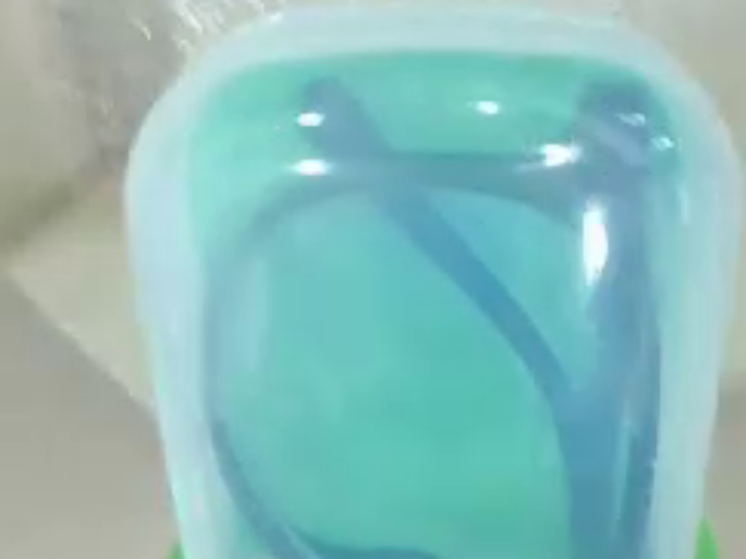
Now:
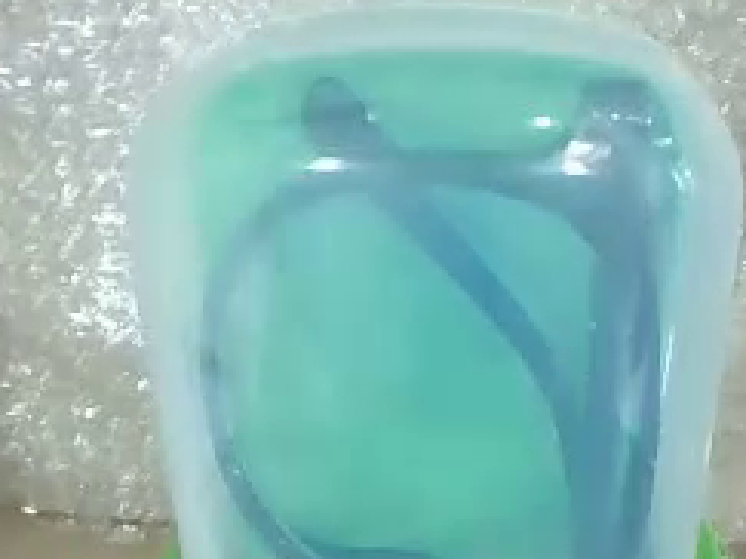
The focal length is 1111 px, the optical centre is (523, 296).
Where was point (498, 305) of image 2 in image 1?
moved
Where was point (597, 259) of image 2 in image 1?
moved
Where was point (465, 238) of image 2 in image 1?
moved
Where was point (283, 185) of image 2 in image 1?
moved
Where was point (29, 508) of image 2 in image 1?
hidden
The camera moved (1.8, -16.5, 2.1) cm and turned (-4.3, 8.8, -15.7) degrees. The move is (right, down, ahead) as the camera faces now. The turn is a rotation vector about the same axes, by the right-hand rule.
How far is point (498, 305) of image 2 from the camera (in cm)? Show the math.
Same point in image 1: it moved, so can't triangulate
Depth ≈ 10.6 cm
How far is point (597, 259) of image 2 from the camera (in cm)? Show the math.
Same point in image 1: it moved, so can't triangulate
Depth ≈ 10.5 cm
